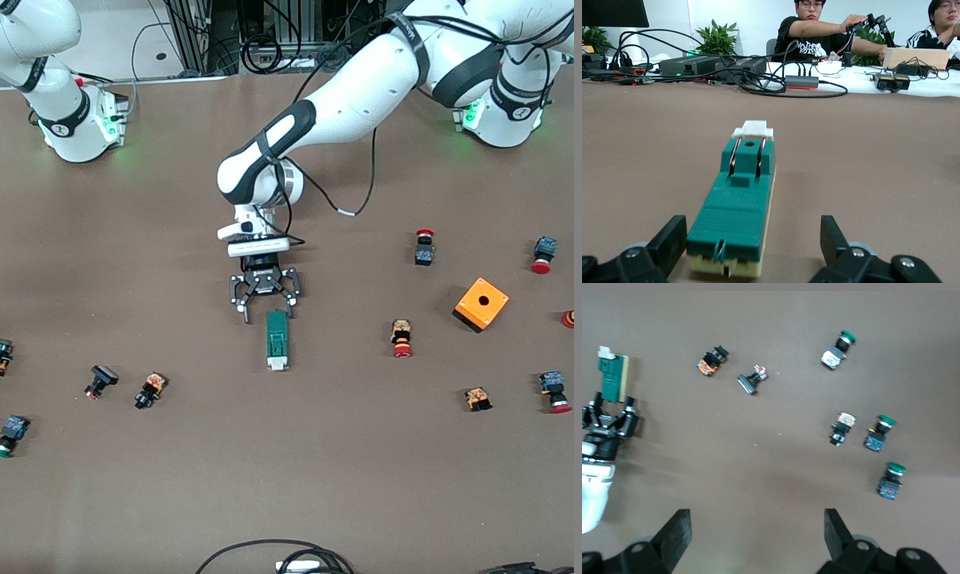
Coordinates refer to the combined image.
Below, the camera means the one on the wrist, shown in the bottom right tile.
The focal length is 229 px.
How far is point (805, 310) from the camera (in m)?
0.516
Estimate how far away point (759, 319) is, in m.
0.536
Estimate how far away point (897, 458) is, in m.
0.525
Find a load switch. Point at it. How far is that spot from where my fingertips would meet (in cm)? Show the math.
Where the fingertips would meet: pixel (757, 516), depth ≈ 16.4 cm
Load switch: pixel (613, 380), depth ≈ 58.8 cm
Ahead = object depth − fingertip depth = 58.8 − 16.4 = 42.4 cm
Right of the fingertips ≈ -40.4 cm
Down from the fingertips ≈ -19.8 cm
Total distance = √(ahead² + right² + down²) = √(42.4² + (-40.4)² + (-19.8)²) = 61.8 cm
